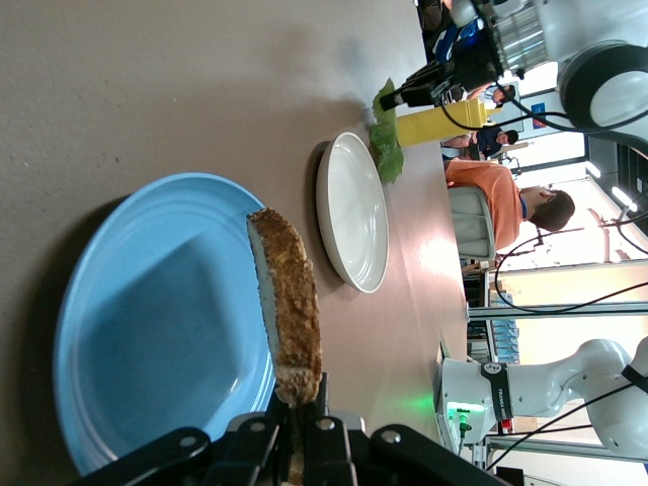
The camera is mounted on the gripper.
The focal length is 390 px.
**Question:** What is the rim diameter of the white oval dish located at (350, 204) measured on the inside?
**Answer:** about 8 inches

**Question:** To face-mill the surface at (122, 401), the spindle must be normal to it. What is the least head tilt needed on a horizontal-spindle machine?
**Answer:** about 88 deg

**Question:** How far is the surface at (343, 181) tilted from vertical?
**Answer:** about 87 deg

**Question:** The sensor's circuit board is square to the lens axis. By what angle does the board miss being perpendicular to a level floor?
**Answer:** about 25 deg

